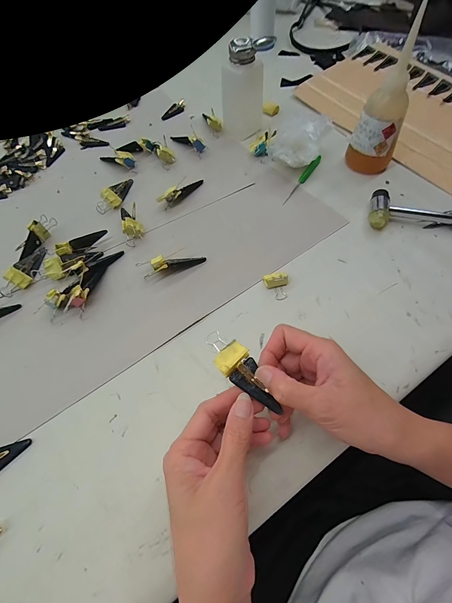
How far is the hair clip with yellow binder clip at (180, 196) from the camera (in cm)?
43.9
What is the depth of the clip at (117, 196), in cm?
44.4
